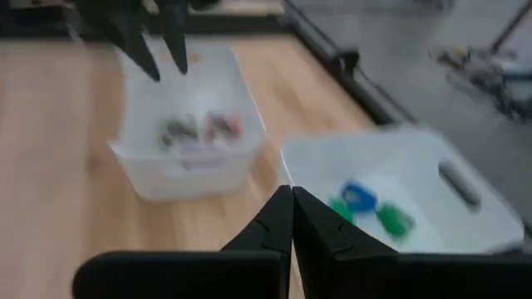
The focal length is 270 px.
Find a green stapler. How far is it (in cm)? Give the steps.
Location: (389, 219)
Opposite edges: (385, 229), (402, 211)
Apparent span = √((402 - 385)² + (229 - 211)²) = 25 px
True span ≈ 2.7 cm
Depth = focal length · true span / apparent span = 270 · 2.7 / 25 = 29.2 cm
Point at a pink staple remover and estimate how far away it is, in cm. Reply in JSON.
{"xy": [222, 125], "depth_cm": 36.6}
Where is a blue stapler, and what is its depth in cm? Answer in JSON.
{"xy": [357, 197], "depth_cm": 30.8}
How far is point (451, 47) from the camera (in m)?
3.068
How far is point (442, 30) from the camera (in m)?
3.457
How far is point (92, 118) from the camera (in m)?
0.342
